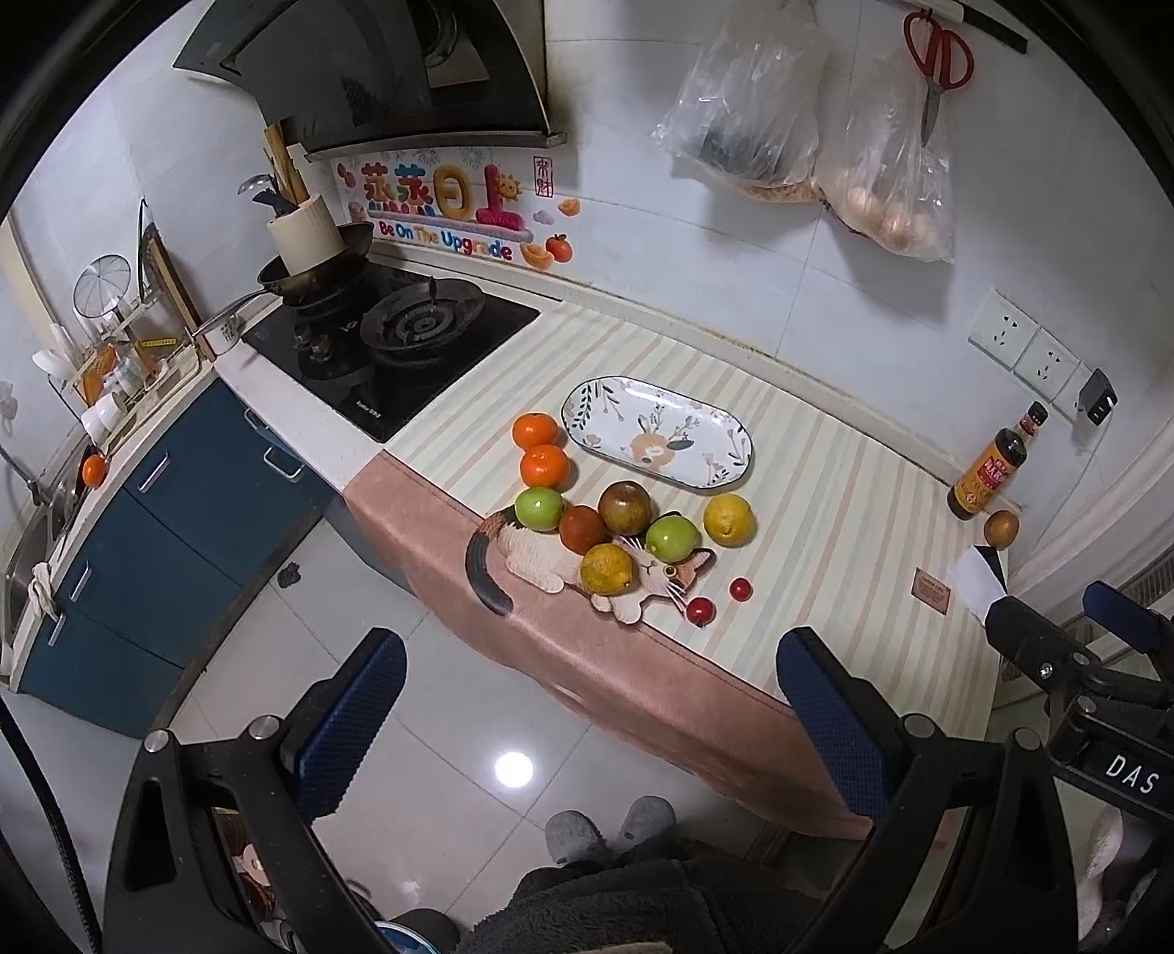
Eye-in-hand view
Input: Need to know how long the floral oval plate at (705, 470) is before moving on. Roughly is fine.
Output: About 28 cm.
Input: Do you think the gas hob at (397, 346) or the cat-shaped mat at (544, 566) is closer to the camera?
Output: The cat-shaped mat.
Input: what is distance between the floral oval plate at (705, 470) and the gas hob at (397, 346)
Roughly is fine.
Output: About 56 cm.
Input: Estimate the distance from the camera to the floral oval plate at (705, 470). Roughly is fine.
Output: About 61 cm.
